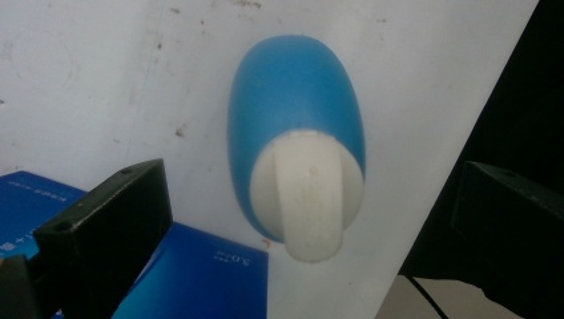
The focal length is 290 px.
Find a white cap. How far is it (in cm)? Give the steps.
Location: (306, 200)
Endpoints: (264, 147), (345, 228)
Size in pixels = sqrt((345 - 264)^2 + (228 - 147)^2) = 115 px
Actual size: about 3.3 cm
Depth = focal length * actual size / size in pixels = 290 * 3.3 / 115 = 8.3 cm
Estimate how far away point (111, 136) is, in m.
0.261
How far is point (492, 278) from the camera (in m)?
0.416
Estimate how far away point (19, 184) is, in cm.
24.3
